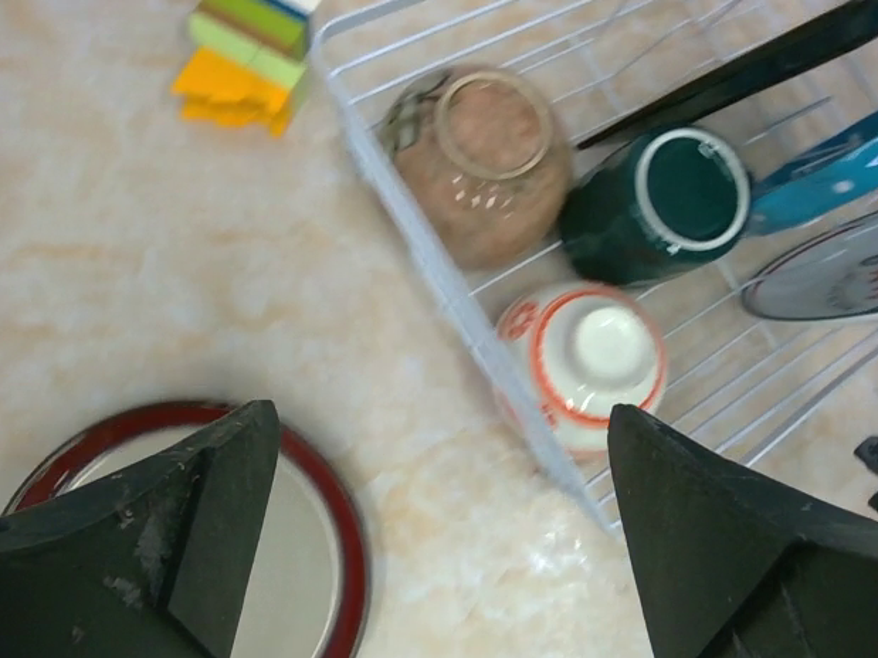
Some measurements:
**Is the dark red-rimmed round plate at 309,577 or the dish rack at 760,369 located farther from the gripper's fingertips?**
the dish rack

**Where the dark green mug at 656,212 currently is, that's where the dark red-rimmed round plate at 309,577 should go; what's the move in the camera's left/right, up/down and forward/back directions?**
right 0.196 m, up 0.212 m, back 0.029 m

